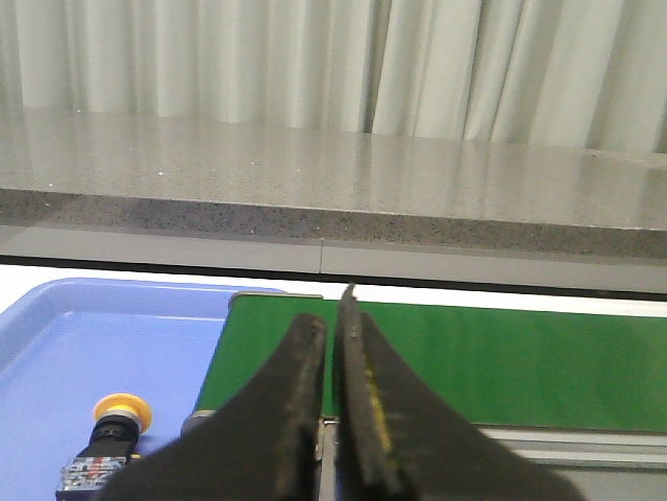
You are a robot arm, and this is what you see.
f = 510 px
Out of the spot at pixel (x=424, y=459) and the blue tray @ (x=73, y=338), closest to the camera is the spot at pixel (x=424, y=459).
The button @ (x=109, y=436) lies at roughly 13.2 in from the camera.
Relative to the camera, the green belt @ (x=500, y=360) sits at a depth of 14.8 in.
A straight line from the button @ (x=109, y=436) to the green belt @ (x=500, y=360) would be 10.8 in long.
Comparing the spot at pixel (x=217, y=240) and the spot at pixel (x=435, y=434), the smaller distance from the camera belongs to the spot at pixel (x=435, y=434).
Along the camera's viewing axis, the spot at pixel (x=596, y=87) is 44.3 in out.
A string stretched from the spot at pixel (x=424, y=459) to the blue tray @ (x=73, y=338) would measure 19.5 in.
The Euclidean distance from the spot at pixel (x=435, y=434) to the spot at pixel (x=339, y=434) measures 1.2 in.
